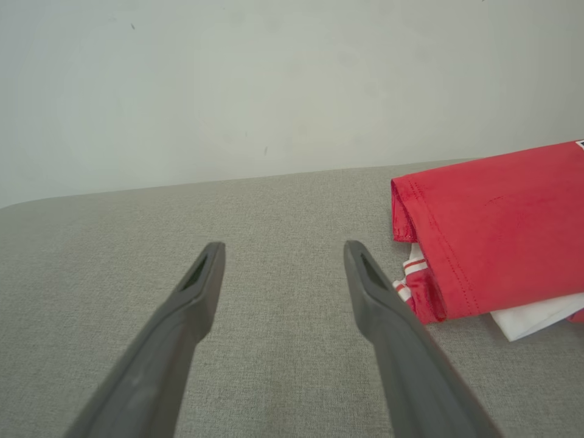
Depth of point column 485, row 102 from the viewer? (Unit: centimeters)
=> 50.5
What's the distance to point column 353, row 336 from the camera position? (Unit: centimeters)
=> 20.4
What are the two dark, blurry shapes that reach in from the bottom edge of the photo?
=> Gripper fingers
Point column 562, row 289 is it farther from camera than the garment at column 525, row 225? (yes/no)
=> No.
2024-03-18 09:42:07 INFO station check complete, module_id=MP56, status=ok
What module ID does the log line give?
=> The module ID in the log line is MP56.
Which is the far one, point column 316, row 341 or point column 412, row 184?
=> point column 412, row 184
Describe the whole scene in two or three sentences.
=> A folded red piece of clothing with some white parts lies at the right side of a grey, fabric-like surface. Behind the surface is a plain pale wall with a few small marks. Two dark gripper fingers reach in from the bottom of the view.
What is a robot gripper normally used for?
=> It is normally used for grasping and holding objects.
